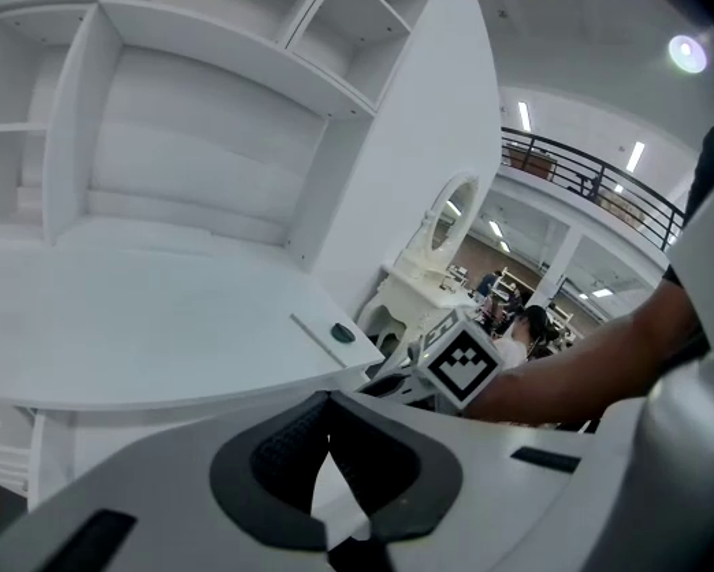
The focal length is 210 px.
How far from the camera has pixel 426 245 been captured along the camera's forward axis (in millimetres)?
1447

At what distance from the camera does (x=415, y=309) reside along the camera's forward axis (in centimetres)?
118.2

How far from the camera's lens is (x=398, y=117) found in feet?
2.594

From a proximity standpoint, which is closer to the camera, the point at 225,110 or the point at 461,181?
the point at 225,110

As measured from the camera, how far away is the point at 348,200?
886mm

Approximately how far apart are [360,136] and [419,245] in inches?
38.60

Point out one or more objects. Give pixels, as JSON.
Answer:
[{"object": "white shelved hutch", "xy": [205, 103]}]

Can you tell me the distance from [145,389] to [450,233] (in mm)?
2016

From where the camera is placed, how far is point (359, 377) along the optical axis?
1.430 feet

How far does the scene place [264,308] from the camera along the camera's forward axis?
1.275 ft

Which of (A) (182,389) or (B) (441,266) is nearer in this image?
(A) (182,389)

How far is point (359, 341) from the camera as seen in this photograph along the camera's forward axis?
453 millimetres

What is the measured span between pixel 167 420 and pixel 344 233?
3.051 ft

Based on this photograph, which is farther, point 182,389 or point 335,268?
point 335,268

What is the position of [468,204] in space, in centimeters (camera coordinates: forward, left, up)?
(157.9, -92.5, 66.3)

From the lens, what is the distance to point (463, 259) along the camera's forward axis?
5.486 meters

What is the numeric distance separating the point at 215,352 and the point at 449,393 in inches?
11.62

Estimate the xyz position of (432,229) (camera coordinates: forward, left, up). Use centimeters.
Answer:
(139.5, -52.8, 39.1)
